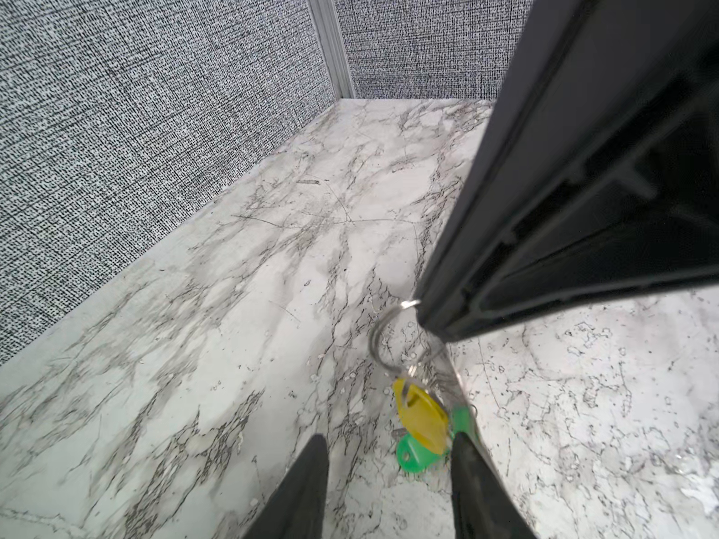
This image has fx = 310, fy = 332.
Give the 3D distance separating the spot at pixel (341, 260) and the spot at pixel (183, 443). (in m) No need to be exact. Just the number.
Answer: 0.21
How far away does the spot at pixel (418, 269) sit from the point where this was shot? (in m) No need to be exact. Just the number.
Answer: 0.31
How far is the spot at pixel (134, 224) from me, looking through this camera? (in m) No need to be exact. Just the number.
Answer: 0.49
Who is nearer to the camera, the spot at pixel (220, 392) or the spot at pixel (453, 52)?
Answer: spot at pixel (220, 392)
